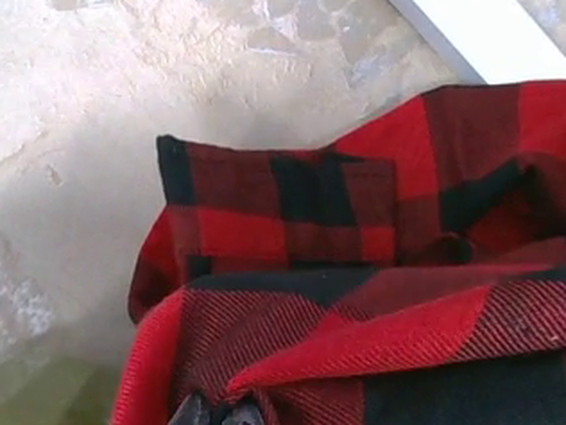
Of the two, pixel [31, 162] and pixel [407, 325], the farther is pixel [31, 162].
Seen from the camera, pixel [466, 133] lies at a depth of 28 cm.
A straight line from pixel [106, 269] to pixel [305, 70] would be 12 cm long.
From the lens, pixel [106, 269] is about 29 cm away.
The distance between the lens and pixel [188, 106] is 29 cm.
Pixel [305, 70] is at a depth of 29 cm.
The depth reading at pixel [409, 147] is 28 cm.
